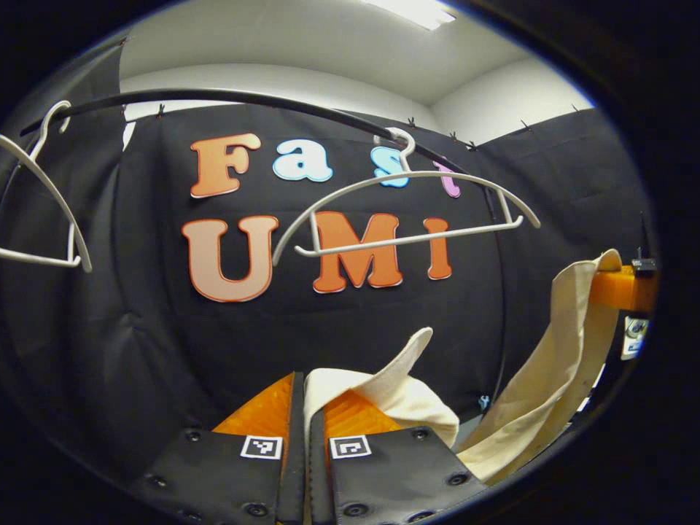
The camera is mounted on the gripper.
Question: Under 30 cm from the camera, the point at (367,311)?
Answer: no

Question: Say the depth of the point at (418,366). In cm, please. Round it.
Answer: 76 cm

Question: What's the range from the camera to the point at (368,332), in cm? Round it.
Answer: 75 cm

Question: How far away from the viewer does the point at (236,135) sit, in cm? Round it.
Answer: 71 cm

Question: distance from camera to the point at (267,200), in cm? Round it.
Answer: 72 cm

